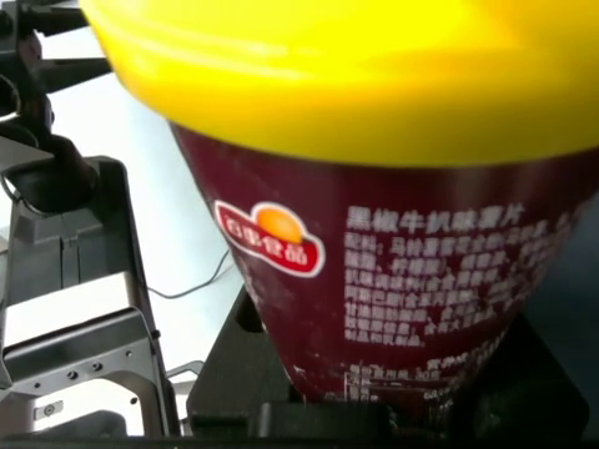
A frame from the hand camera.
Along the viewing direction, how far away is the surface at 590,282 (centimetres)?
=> Approx. 29.1 centimetres.
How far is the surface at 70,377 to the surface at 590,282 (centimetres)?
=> Approx. 50.4 centimetres.
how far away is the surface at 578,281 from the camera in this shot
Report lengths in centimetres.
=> Approx. 29.4 centimetres.
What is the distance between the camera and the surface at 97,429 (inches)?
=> Approx. 15.9 inches.
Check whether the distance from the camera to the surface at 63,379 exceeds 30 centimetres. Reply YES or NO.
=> YES.
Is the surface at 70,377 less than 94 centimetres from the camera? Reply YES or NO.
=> YES.
